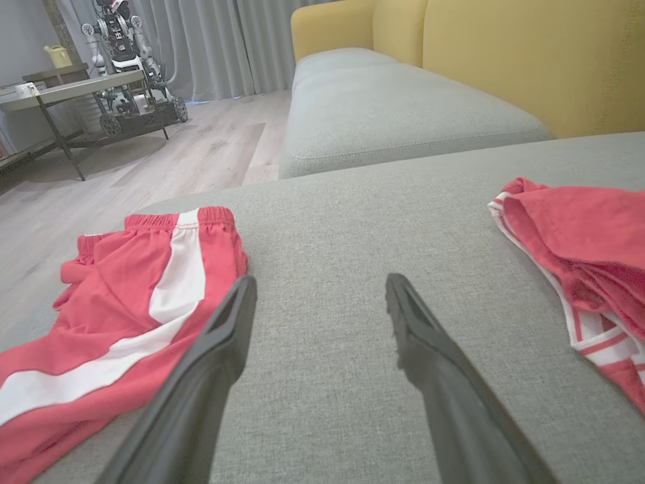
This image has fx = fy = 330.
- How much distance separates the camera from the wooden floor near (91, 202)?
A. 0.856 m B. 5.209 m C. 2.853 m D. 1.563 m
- D. 1.563 m
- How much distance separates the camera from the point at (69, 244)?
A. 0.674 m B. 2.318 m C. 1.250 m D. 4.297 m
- C. 1.250 m
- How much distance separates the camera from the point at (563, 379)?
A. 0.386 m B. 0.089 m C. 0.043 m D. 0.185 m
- D. 0.185 m
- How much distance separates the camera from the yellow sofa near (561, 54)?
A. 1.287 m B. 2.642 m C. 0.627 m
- C. 0.627 m
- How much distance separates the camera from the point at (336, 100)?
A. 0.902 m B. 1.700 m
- A. 0.902 m
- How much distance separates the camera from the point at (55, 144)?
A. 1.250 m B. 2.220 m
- B. 2.220 m
